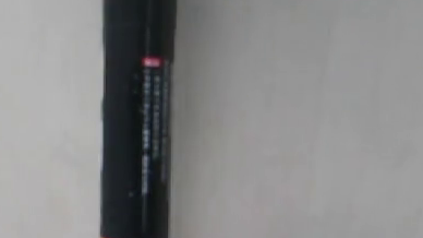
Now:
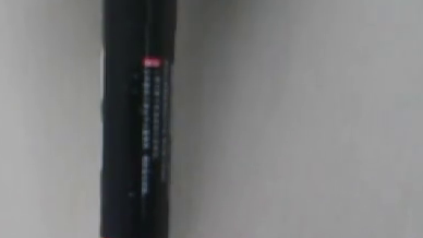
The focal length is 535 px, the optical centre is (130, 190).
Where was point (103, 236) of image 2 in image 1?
moved
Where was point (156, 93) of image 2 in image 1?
moved
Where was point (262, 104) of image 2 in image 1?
out of view
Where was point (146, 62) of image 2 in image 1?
moved
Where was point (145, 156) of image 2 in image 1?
moved
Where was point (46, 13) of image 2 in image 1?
out of view
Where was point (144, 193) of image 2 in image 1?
moved
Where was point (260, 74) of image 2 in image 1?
out of view
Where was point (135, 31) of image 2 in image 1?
moved
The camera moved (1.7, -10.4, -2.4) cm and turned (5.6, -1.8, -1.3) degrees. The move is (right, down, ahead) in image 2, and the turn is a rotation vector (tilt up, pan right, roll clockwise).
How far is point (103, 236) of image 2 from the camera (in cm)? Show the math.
Match in image 1: it moved, so can't triangulate
Depth by eye ≈ 10.5 cm
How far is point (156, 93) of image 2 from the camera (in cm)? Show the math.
Match in image 1: it moved, so can't triangulate
Depth by eye ≈ 9.7 cm
